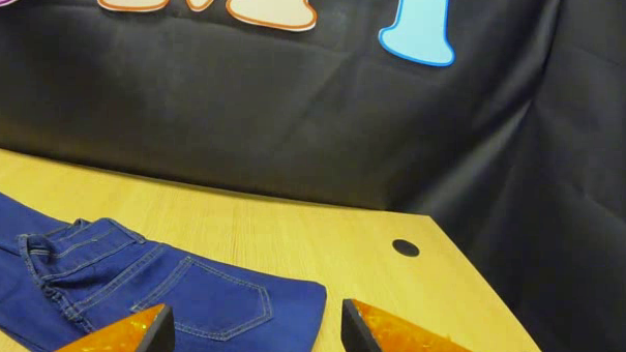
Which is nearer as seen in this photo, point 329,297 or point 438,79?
point 329,297

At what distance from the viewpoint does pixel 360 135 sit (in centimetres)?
62.9

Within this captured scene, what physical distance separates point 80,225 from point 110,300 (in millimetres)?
149

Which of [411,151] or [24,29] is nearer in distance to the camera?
[24,29]

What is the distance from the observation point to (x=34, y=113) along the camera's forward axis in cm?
45.3

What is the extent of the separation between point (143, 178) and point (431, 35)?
65.5 cm

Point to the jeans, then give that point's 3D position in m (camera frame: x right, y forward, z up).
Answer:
(135, 295), at (-0.173, 0.278, -0.139)

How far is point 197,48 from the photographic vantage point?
1.571 ft

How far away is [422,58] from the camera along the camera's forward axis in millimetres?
580

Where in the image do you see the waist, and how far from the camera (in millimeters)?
[82,252], 286 millimeters

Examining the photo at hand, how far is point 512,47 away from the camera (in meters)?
0.622

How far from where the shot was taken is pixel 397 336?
11.3 cm

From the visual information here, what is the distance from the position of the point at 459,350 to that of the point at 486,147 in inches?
29.64

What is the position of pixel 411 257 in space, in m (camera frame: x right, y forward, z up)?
(0.184, 0.577, -0.168)

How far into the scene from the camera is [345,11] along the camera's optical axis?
0.513 metres

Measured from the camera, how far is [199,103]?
0.529m

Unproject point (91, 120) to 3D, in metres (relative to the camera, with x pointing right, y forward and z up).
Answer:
(-0.397, 0.495, 0.114)

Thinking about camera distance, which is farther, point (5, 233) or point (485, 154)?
point (485, 154)

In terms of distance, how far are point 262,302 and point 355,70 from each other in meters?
0.454
